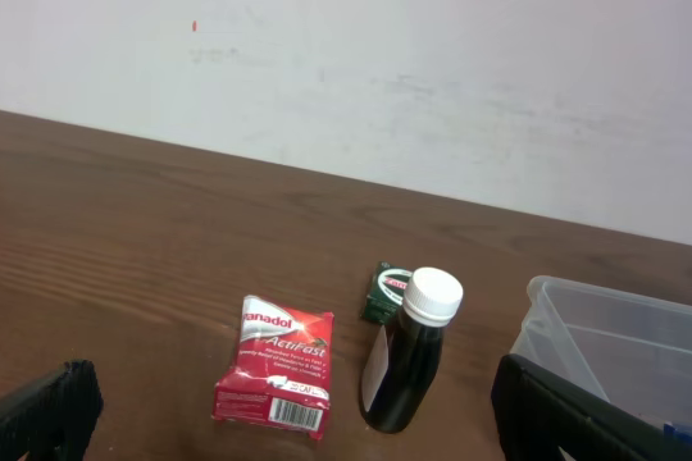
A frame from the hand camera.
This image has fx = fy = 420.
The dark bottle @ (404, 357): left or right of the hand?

Right

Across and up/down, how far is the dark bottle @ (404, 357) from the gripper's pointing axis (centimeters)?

Right: 6.8cm and down: 9.9cm

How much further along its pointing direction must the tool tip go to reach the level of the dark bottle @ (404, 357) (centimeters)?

11.3cm

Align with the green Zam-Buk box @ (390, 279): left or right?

Right

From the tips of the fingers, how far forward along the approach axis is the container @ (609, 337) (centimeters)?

15.5cm

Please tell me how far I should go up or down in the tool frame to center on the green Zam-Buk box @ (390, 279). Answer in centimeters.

Down: 13.1cm

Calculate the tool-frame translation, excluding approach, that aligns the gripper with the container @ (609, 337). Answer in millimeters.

Right: 224mm and down: 120mm

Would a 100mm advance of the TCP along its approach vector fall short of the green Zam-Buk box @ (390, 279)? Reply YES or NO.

YES

